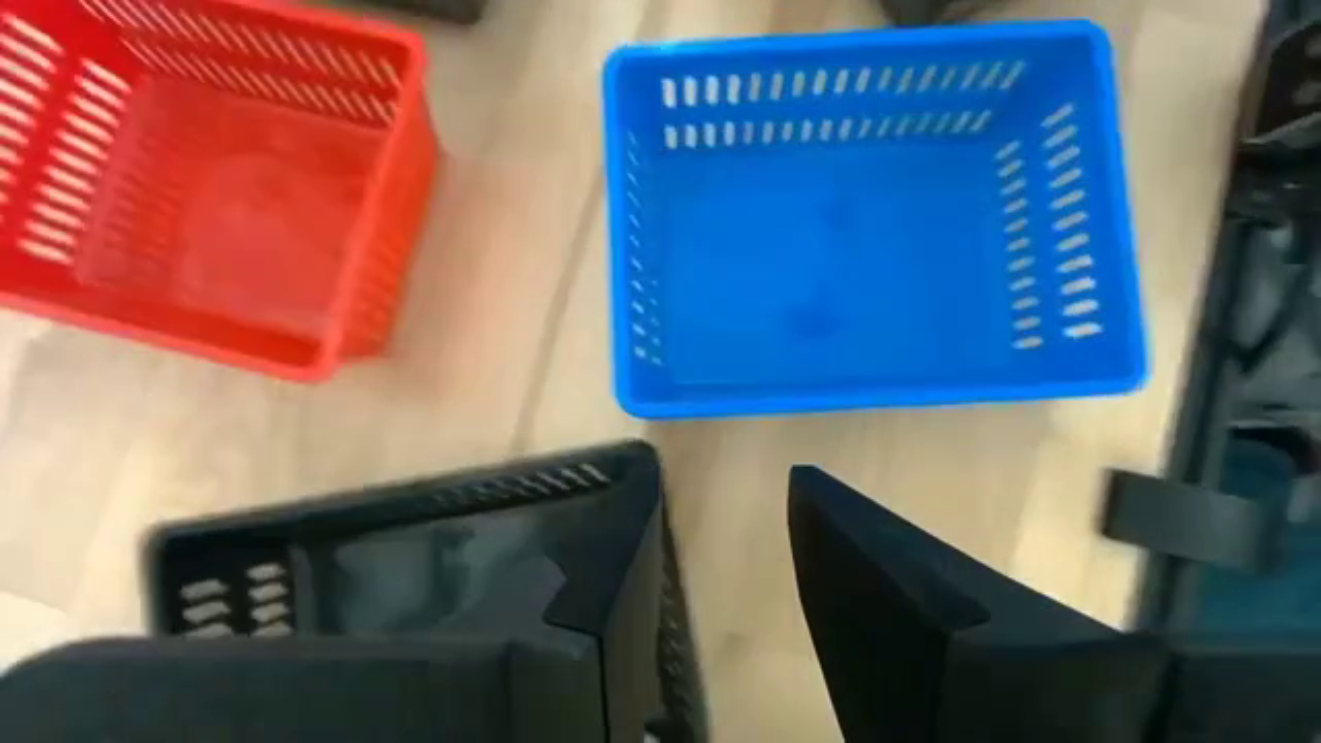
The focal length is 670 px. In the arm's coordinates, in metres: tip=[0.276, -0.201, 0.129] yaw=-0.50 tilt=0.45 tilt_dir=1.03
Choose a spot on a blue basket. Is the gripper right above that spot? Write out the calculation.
Blue basket: pixel (874, 234)
Spot straight below the gripper: (688, 468)
Error right in the image ≈ 0.072 m
Error up in the image ≈ 0.088 m
Image right, in the arm's axes = (cos(yaw), sin(yaw)) = (cos(-0.50), sin(-0.50)) = (0.878, -0.479)
Image up, in the arm's axes = (-sin(yaw), cos(yaw)) = (0.479, 0.878)
Move = error right × image right + error up × image up = 0.072 × (0.878, -0.479) + 0.088 × (0.479, 0.878) = (0.105, 0.043) m
New position = tip + move = (0.276, -0.201) + (0.105, 0.043) = (0.381, -0.158) m
Length of the move = √(0.105² + 0.043²) = 0.113 m
Lined up (within 0.02 m)? 0.113 ≥ 0.02, so no
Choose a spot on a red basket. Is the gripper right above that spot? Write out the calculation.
Red basket: pixel (221, 153)
Spot straight below the gripper: (688, 468)
Error right in the image ≈ -0.181 m
Error up in the image ≈ 0.122 m
Image right, in the arm's axes = (cos(yaw), sin(yaw)) = (cos(-0.50), sin(-0.50)) = (0.878, -0.479)
Image up, in the arm's axes = (-sin(yaw), cos(yaw)) = (0.479, 0.878)
Move = error right × image right + error up × image up = -0.181 × (0.878, -0.479) + 0.122 × (0.479, 0.878) = (-0.100, 0.194) m
New position = tip + move = (0.276, -0.201) + (-0.100, 0.194) = (0.176, -0.007) m
Length of the move = √((-0.100)² + 0.194²) = 0.218 m
Lined up (within 0.02 m)? 0.218 ≥ 0.02, so no
